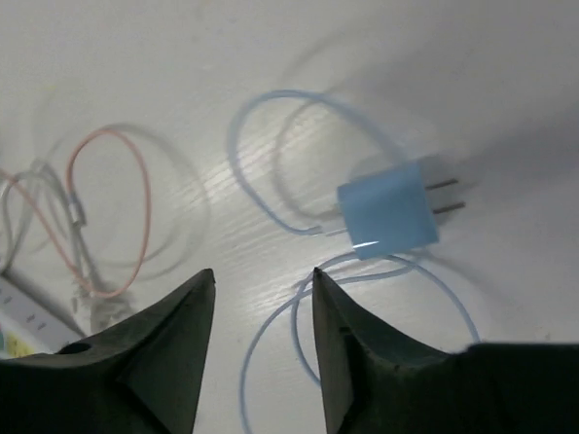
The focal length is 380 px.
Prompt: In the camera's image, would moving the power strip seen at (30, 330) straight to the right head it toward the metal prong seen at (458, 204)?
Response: Yes.

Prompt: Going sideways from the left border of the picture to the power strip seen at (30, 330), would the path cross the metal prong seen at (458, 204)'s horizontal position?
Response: No.

